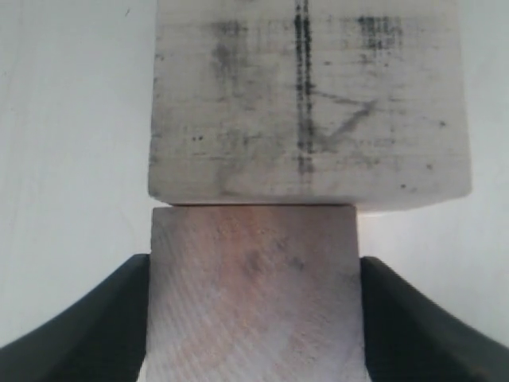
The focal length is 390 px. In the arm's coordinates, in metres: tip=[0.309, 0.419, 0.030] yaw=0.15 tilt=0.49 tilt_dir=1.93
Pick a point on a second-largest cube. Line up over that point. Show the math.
Second-largest cube: pixel (254, 294)
Spot straight below the gripper: (261, 263)
Error right in the picture ~ 0.003 m
Error up in the picture ~ 0.000 m
Picture right, in the arm's axes = (cos(yaw), sin(yaw)) = (cos(0.15), sin(0.15)) = (0.989, 0.149)
Picture up, in the arm's axes = (-sin(yaw), cos(yaw)) = (-0.149, 0.989)
Move = error right * picture right + error up * picture up = 0.003 * (0.989, 0.149) + 0.000 * (-0.149, 0.989) = (0.003, 0.000) m
Target = tip + move = (0.309, 0.419) + (0.003, 0.000) = (0.312, 0.419) m
Distance to move = sqrt(0.003**2 + 0.000**2) = 0.003 m
Lined up before moving (within 0.02 m)? 0.003 < 0.02, so yes
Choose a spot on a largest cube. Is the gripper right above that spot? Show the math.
Largest cube: pixel (306, 95)
Spot straight below the gripper: (261, 263)
Error right in the picture ~ 0.016 m
Error up in the picture ~ 0.049 m
Picture right, in the arm's axes = (cos(yaw), sin(yaw)) = (cos(0.15), sin(0.15)) = (0.989, 0.149)
Picture up, in the arm's axes = (-sin(yaw), cos(yaw)) = (-0.149, 0.989)
Move = error right * picture right + error up * picture up = 0.016 * (0.989, 0.149) + 0.049 * (-0.149, 0.989) = (0.009, 0.051) m
Target = tip + move = (0.309, 0.419) + (0.009, 0.051) = (0.318, 0.470) m
Distance to move = sqrt(0.009**2 + 0.051**2) = 0.052 m
Lined up (within 0.02 m)? 0.052 >= 0.02, so no
